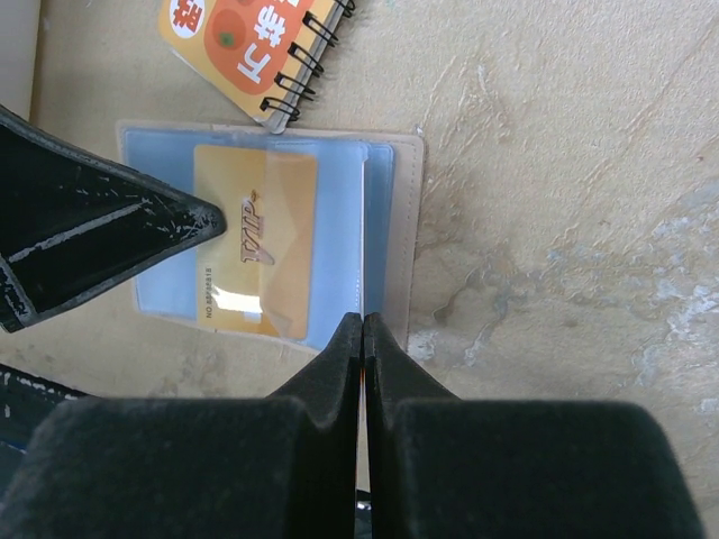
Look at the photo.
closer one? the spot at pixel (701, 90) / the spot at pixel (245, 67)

The spot at pixel (701, 90).

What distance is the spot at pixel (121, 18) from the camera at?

About 219 mm.

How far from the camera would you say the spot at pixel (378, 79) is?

About 176 mm.

